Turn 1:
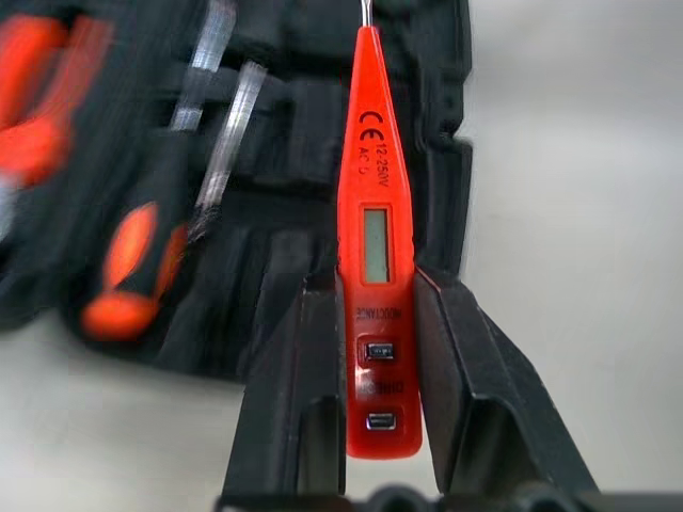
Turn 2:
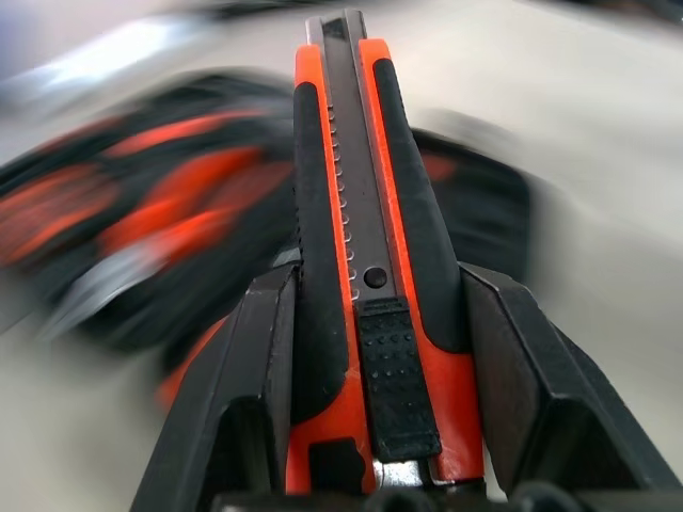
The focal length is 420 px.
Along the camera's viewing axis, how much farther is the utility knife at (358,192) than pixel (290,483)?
1.3 inches

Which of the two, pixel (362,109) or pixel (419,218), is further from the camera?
Pixel (362,109)

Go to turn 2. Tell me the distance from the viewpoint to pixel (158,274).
7.5 inches

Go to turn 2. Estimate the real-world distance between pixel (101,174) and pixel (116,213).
1.3 inches

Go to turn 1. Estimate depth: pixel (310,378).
2.4 inches

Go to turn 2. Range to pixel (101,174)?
8.8 inches

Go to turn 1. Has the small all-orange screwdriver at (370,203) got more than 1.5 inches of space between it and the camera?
Yes

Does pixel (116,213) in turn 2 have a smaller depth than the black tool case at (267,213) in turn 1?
No

